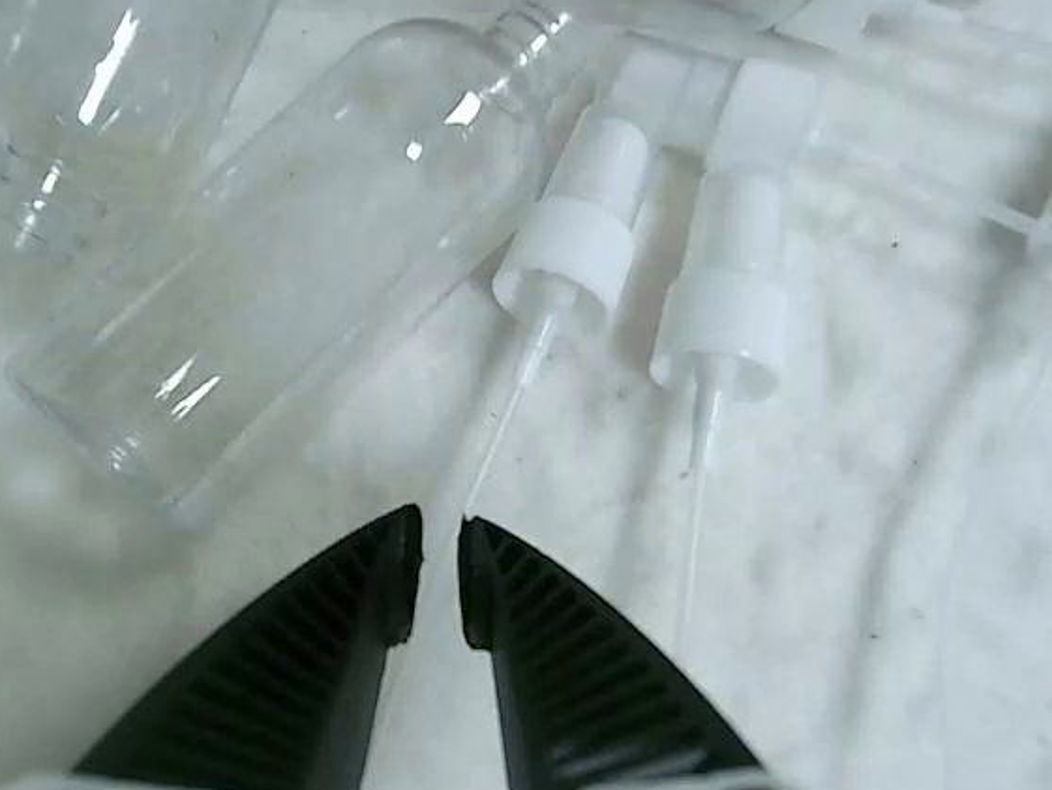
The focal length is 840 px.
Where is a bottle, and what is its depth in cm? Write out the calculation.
Position in the image: (402, 166)
Edges: (243, 149), (397, 314)
Apparent size = √((397 - 243)² + (314 - 149)²) = 226 px
True size ≈ 4.9 cm
Depth = focal length × true size / apparent size = 840 × 4.9 / 226 = 18.2 cm
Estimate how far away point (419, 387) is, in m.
0.167
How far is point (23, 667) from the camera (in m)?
0.151
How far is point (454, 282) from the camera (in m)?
0.173
